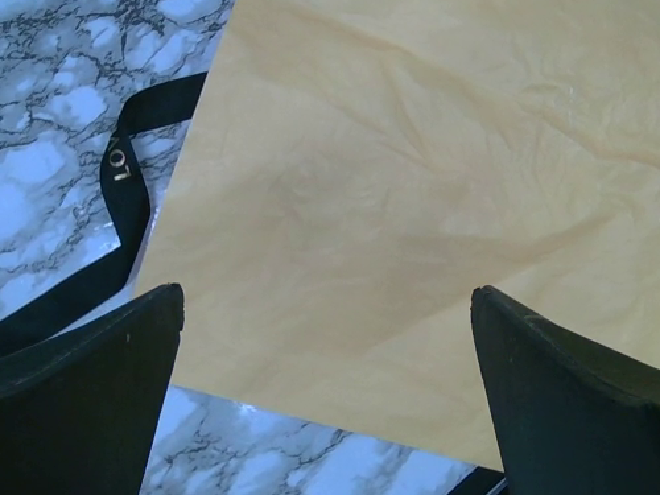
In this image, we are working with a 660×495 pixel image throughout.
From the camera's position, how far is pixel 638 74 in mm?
355

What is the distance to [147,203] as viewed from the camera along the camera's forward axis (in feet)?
1.01

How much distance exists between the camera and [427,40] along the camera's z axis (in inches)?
13.06

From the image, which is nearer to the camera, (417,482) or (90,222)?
(90,222)

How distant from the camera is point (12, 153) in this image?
1.002ft

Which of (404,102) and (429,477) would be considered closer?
(404,102)

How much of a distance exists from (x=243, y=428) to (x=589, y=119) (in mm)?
319

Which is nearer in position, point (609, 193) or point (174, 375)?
point (174, 375)

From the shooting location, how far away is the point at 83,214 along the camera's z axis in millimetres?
315

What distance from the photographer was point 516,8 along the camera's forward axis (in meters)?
0.34

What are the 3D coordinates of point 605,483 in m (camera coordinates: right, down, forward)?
(0.040, 0.034, 0.074)

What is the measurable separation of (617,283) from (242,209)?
27.6 centimetres

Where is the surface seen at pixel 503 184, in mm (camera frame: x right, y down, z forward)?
(120, -44, 351)

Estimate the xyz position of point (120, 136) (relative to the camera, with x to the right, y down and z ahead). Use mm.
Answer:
(-119, -63, 294)

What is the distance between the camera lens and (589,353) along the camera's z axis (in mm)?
93

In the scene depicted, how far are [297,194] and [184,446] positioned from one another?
0.593 feet

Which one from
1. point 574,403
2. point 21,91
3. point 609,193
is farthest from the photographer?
point 609,193

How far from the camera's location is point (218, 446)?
1.139 feet

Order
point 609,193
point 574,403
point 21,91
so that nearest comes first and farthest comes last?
point 574,403
point 21,91
point 609,193

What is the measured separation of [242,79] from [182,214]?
91 millimetres

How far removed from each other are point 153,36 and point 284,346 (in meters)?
0.21

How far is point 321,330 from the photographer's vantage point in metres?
0.35

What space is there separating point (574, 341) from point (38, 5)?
1.093 ft
